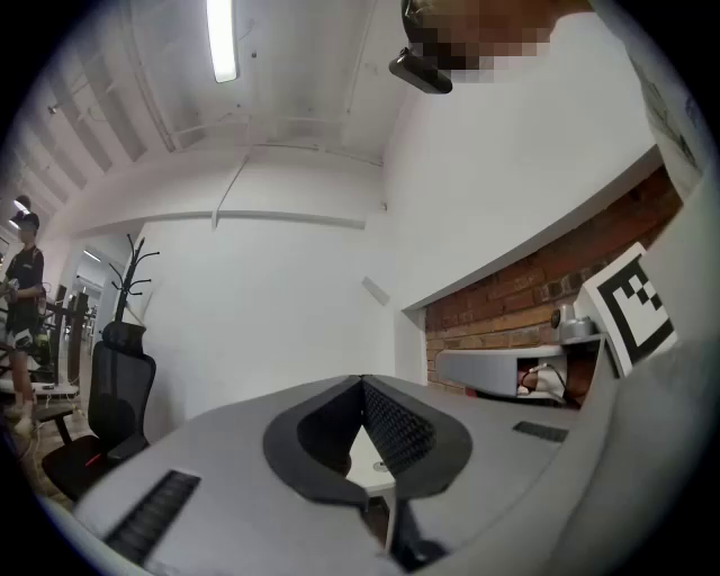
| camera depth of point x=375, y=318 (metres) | 1.201 |
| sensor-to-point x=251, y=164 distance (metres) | 1.475 |
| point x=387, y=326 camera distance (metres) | 1.119 |
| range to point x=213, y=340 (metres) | 0.912 |
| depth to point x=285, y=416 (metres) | 0.052 |
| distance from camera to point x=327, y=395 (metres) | 0.079 |
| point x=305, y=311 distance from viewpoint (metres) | 1.124 |
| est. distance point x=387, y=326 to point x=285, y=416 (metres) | 1.109 |
